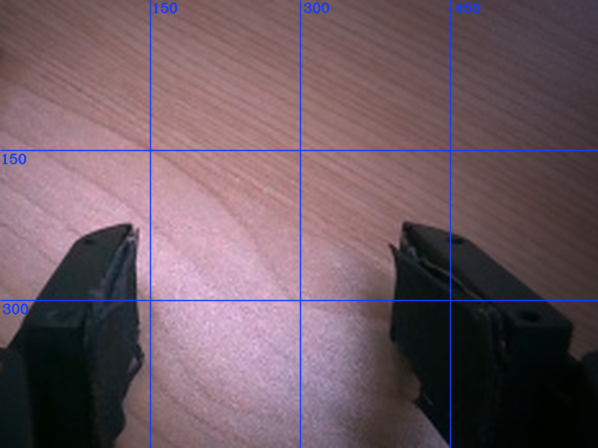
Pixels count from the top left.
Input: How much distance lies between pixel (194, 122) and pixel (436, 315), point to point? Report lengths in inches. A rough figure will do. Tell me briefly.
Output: The distance is about 3 inches.
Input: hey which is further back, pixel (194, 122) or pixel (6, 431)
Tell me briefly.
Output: It would be pixel (194, 122).
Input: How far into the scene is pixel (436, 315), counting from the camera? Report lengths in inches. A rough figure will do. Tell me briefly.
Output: It's 3 inches away.
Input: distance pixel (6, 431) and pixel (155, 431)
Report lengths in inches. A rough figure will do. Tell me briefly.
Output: They're about 2 inches apart.
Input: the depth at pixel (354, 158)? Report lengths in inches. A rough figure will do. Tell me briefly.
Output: I'd say 5 inches.
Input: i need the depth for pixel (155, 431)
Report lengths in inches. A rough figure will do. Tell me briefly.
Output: Approximately 4 inches.
